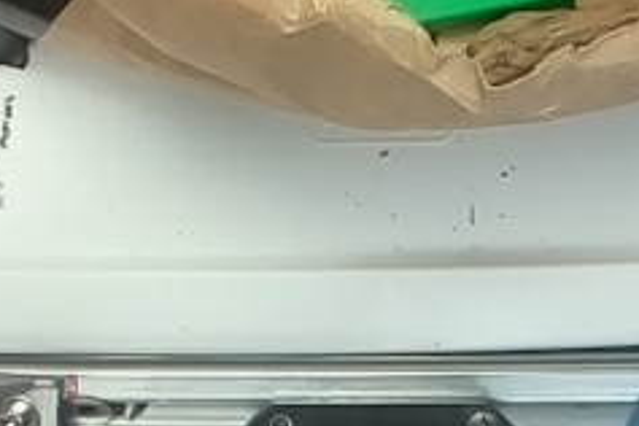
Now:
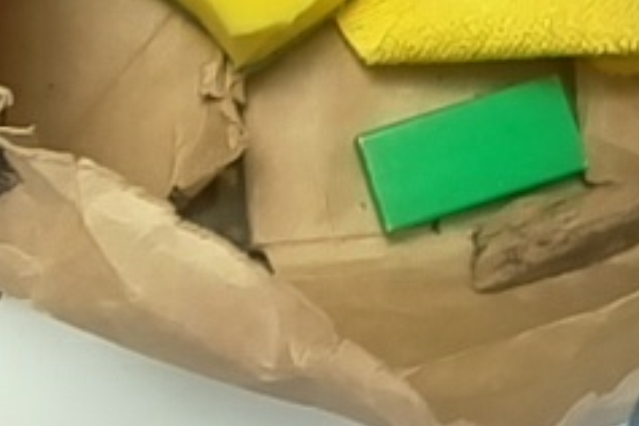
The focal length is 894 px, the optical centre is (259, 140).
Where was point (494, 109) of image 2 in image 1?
out of view
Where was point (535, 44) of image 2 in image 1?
out of view
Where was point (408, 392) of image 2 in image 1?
[412, 29]
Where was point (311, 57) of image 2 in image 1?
out of view
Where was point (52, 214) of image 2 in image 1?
out of view
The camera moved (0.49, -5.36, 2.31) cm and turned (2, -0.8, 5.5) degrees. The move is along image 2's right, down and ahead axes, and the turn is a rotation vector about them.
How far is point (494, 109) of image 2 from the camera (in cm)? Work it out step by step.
Same point in image 1: out of view, so can't triangulate
Estimated depth ~ 25.3 cm
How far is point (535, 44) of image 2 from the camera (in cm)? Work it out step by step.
Same point in image 1: out of view, so can't triangulate
Estimated depth ~ 23.4 cm
